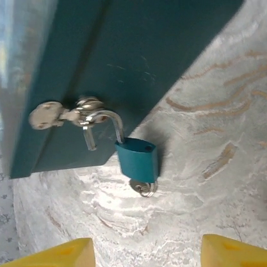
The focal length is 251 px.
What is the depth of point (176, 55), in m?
0.12
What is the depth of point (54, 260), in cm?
7.3
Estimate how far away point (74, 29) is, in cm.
8.7
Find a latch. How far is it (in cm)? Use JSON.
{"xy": [64, 115], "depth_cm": 12.4}
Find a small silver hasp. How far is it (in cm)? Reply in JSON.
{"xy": [48, 116], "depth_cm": 11.9}
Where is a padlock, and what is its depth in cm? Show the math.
Location: (136, 160)
Opposite edges: (136, 139), (136, 180)
Span in pixels = 180 - 139 = 41 px
Real span ~ 2.4 cm
Distance = focal length * real span / span in pixels = 251 * 2.4 / 41 = 14.7 cm
